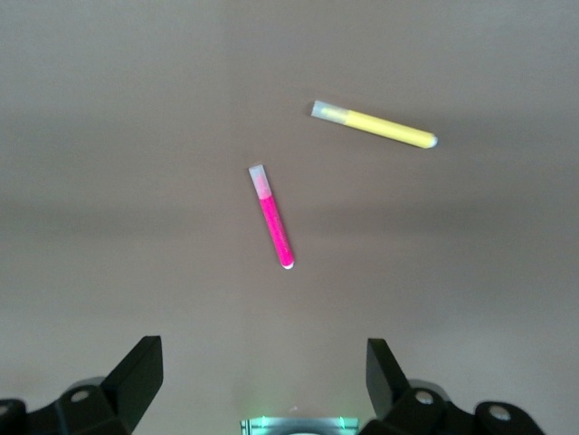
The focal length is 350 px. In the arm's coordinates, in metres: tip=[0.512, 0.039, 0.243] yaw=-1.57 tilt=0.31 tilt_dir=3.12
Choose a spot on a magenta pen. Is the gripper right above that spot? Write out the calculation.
Magenta pen: at (256, 171)
Going straight down, the gripper lands at: (280, 181)
Offset right in the picture ≈ -0.026 m
Offset up in the picture ≈ 0.012 m
Picture right, in the arm's axes = (cos(yaw), sin(yaw)) = (cos(-1.57), sin(-1.57)) = (0.001, -1.000)
Picture up, in the arm's axes = (-sin(yaw), cos(yaw)) = (1.000, 0.001)
Move = offset right · picture right + offset up · picture up = -0.026 · (0.001, -1.000) + 0.012 · (1.000, 0.001) = (0.012, 0.026) m
Target = tip + move = (0.512, 0.039) + (0.012, 0.026) = (0.524, 0.065) m
Length of the move = √(0.012² + 0.026²) = 0.029 m
Lined up (within 0.02 m)? 0.029 ≥ 0.02, so no
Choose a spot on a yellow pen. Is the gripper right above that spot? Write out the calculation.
Yellow pen: at (328, 112)
Going straight down, the gripper lands at: (280, 181)
Offset right in the picture ≈ 0.049 m
Offset up in the picture ≈ 0.074 m
Picture right, in the arm's axes = (cos(yaw), sin(yaw)) = (cos(-1.57), sin(-1.57)) = (0.001, -1.000)
Picture up, in the arm's axes = (-sin(yaw), cos(yaw)) = (1.000, 0.001)
Move = offset right · picture right + offset up · picture up = 0.049 · (0.001, -1.000) + 0.074 · (1.000, 0.001) = (0.074, -0.049) m
Target = tip + move = (0.512, 0.039) + (0.074, -0.049) = (0.586, -0.010) m
Length of the move = √(0.074² + (-0.049)²) = 0.089 m
Lined up (within 0.02 m)? 0.089 ≥ 0.02, so no
